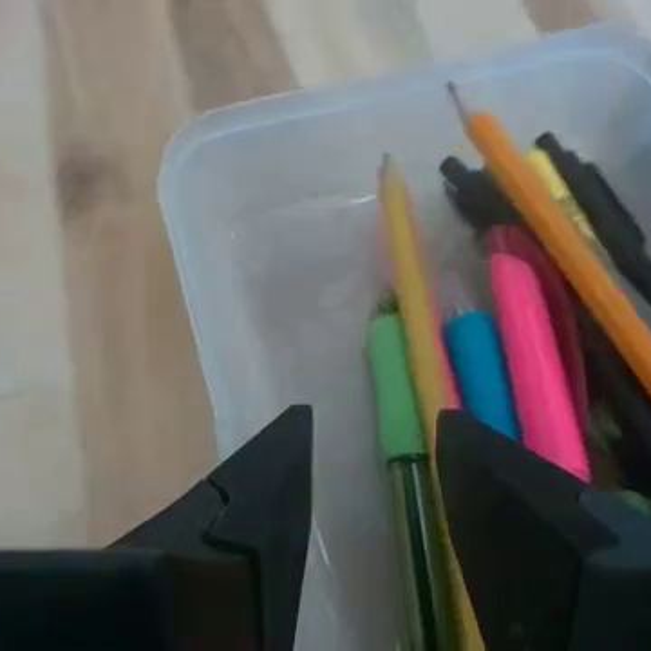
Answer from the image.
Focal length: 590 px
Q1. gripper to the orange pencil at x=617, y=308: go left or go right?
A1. The orange pencil at x=617, y=308? right.

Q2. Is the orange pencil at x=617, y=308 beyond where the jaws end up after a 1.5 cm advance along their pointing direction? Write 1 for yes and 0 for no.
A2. 1

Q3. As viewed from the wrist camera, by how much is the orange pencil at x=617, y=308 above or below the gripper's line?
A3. Around 1.2 cm up, I think.

